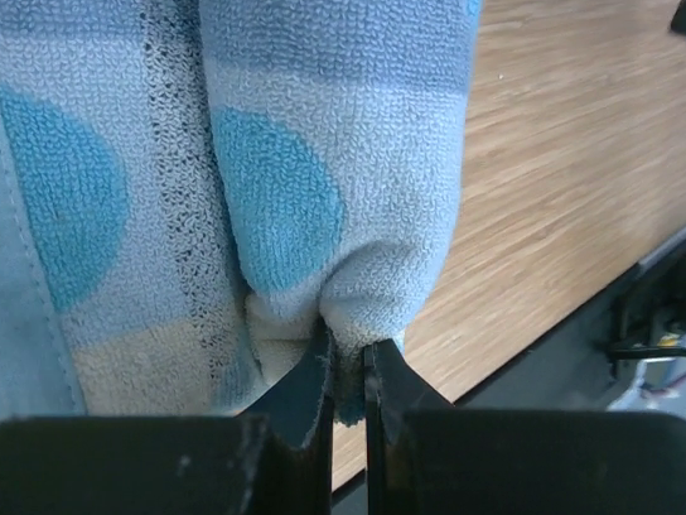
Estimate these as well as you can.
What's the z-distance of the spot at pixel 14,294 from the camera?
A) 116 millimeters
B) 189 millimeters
A
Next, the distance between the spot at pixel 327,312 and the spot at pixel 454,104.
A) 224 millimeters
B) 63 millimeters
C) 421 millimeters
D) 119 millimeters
B
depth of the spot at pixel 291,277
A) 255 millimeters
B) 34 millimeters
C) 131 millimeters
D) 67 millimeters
C
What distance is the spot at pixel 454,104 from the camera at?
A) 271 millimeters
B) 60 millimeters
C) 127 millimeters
C
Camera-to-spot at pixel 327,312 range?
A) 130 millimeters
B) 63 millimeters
A
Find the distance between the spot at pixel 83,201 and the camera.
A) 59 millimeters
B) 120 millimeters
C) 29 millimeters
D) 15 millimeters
B
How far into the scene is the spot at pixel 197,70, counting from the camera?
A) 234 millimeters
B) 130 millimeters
B
